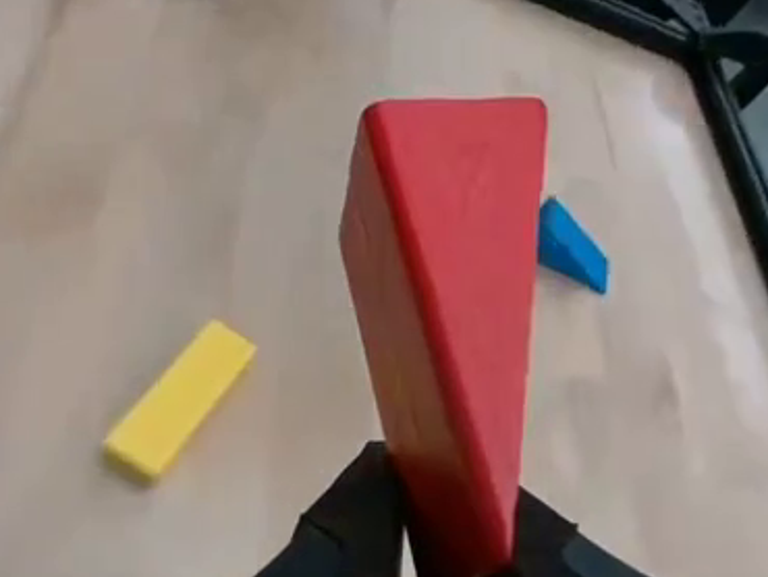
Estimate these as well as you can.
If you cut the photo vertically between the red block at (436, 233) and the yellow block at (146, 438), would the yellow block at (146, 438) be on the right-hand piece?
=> No.
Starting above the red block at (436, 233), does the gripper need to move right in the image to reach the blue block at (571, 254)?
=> Yes.
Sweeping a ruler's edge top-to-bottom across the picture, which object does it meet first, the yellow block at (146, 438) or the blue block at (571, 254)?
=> The blue block.
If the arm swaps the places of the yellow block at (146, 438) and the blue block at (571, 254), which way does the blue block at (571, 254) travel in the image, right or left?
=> Left.
